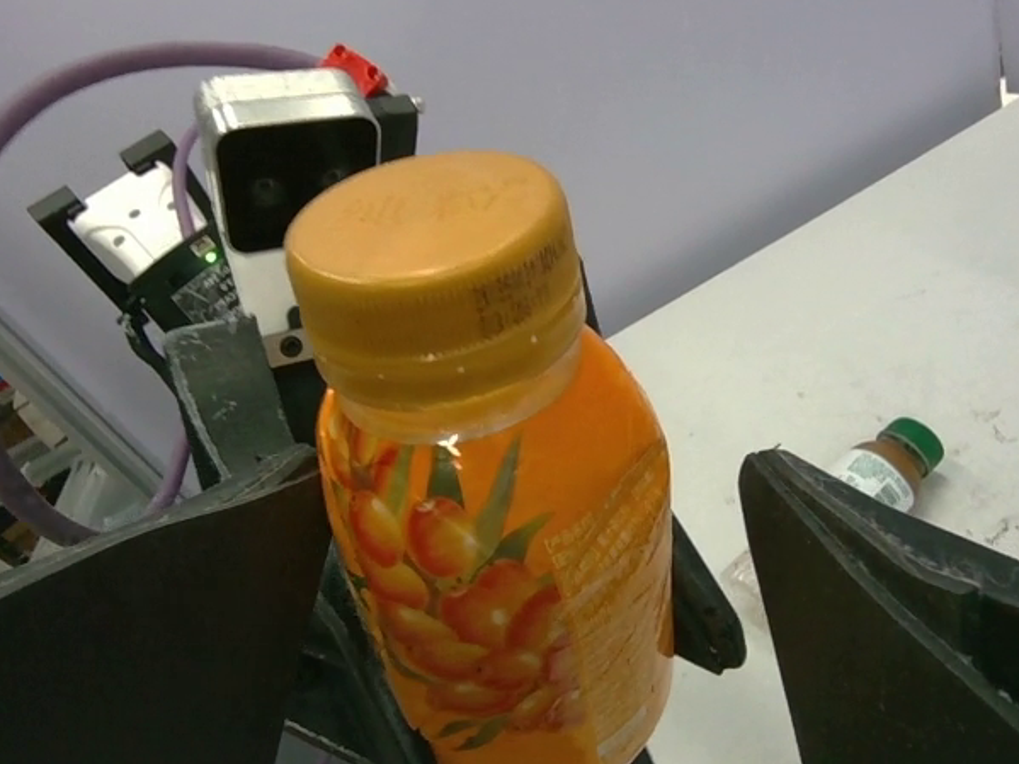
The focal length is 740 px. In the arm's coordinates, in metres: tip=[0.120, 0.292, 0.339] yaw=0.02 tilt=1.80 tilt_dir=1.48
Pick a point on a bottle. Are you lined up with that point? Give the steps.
Bottle: pixel (495, 450)
Spot straight below the gripper: below the image
Gap right in the image ≈ 0.010 m
Gap up in the image ≈ -0.035 m, ignoring height (the point only appears above the landing spot because of the viewpoint)
Image right, in the arm's axes = (cos(yaw), sin(yaw)) = (cos(0.02), sin(0.02)) = (1.000, 0.020)
Image up, in the arm's axes = (-sin(yaw), cos(yaw)) = (-0.020, 1.000)
Move = gap right × image right + gap up × image up = 0.010 × (1.000, 0.020) + (-0.035) × (-0.020, 1.000) = (0.011, -0.035) m
Goal = tip + move = (0.120, 0.292) + (0.011, -0.035) = (0.131, 0.257) m
Distance to move = √(0.011² + (-0.035)²) = 0.037 m
Lined up (within 0.02 m)? 0.037 ≥ 0.02, so no
